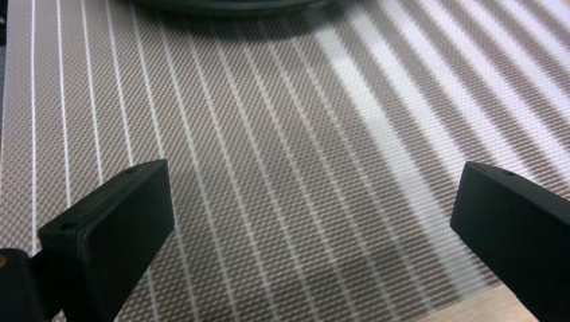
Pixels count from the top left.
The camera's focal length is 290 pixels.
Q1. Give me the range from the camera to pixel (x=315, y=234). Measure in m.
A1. roughly 0.111 m

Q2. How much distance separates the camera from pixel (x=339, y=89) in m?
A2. roughly 0.141 m

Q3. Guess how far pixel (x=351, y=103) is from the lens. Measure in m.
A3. roughly 0.137 m

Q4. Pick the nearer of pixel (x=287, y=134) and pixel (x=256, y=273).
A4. pixel (x=256, y=273)

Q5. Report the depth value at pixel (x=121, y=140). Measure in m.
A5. roughly 0.127 m

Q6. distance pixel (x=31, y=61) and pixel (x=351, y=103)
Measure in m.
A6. roughly 0.160 m

